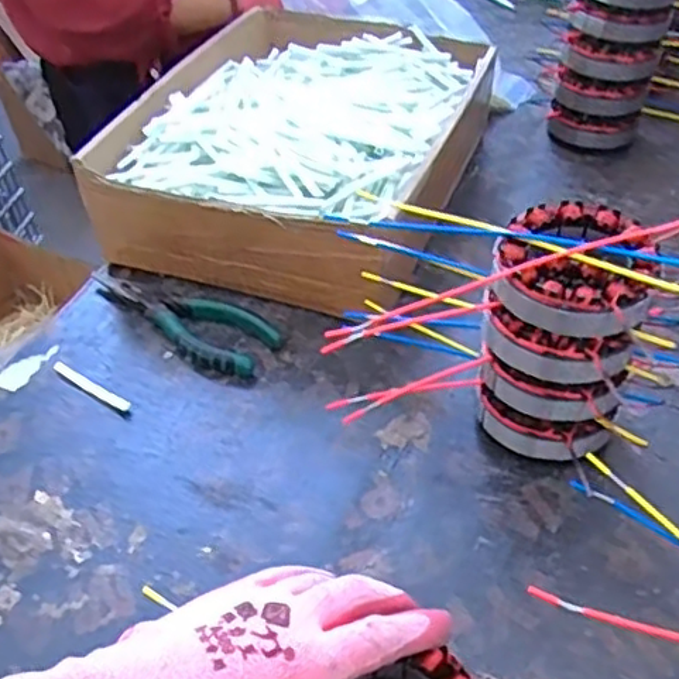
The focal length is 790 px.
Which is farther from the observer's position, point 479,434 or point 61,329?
point 61,329

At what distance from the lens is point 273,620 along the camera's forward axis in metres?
0.316

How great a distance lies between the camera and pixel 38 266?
1186mm

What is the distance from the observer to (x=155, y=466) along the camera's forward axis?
1.562 ft

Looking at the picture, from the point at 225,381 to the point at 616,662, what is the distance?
29.0 cm

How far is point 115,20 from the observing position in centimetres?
95.4

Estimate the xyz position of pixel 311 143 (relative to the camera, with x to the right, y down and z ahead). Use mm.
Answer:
(-20, -142, 574)

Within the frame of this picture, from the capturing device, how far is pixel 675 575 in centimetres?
41.3

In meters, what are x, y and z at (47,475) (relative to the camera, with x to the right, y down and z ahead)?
(-0.174, 0.081, 0.477)

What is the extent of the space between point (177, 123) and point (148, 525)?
31.0 centimetres

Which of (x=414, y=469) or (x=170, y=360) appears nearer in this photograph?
(x=414, y=469)

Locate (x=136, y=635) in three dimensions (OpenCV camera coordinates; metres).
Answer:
(-0.080, 0.117, 0.313)

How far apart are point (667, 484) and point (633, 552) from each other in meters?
0.052

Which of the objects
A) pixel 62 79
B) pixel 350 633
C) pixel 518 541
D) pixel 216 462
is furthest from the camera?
pixel 62 79

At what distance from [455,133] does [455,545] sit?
324mm

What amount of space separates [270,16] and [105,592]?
557mm

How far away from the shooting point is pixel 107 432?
50.1cm

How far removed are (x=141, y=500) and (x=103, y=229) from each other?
22.9 centimetres

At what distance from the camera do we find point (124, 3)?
93.8 cm

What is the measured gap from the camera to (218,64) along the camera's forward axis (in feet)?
2.277

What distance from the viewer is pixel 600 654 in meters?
0.385

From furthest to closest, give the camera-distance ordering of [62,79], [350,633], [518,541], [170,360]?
[62,79] > [170,360] > [518,541] > [350,633]
